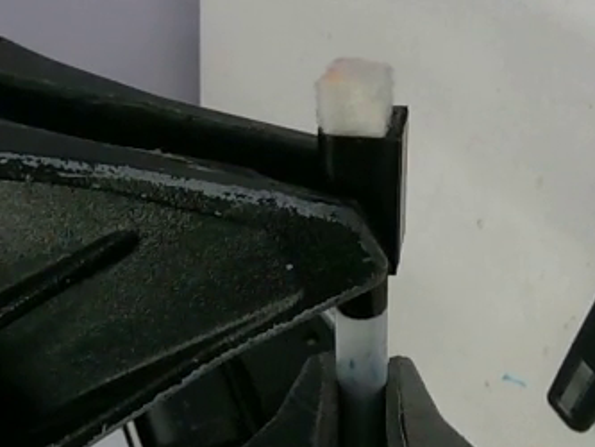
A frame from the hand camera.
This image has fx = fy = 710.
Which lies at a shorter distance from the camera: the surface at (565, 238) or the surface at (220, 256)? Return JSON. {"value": "surface at (220, 256)"}
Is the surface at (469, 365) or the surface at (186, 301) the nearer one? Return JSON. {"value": "surface at (186, 301)"}
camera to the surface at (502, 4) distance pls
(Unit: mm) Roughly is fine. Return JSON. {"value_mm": 289}
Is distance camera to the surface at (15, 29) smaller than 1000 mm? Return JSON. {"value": true}
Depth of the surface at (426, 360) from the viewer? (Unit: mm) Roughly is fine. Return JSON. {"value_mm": 403}
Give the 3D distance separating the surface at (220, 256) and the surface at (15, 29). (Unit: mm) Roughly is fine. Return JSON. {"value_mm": 548}
